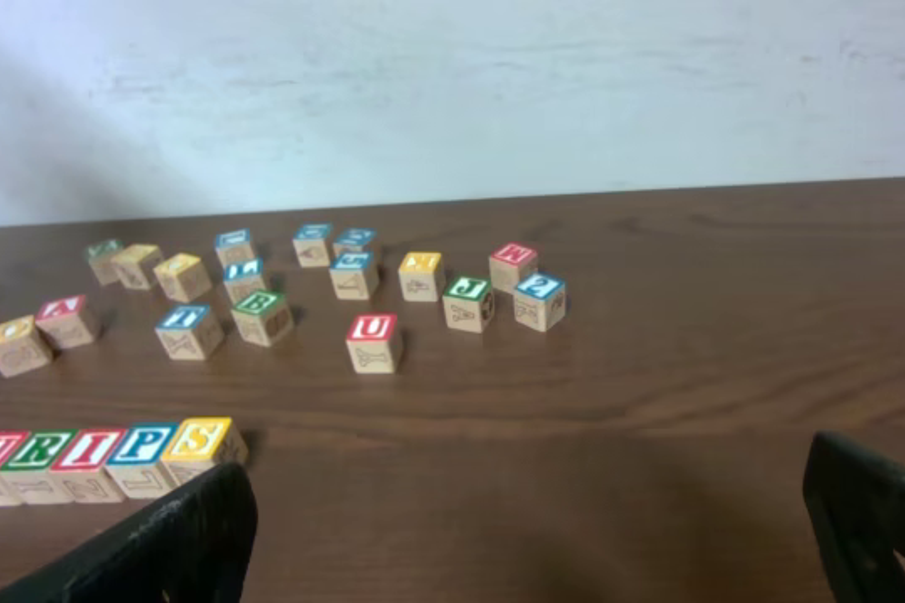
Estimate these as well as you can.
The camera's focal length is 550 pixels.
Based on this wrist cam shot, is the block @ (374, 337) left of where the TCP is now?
yes
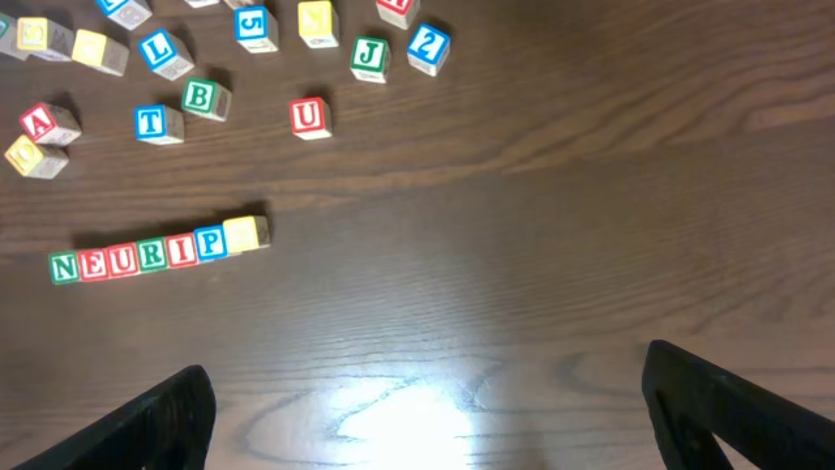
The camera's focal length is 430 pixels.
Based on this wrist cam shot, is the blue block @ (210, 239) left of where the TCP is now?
yes
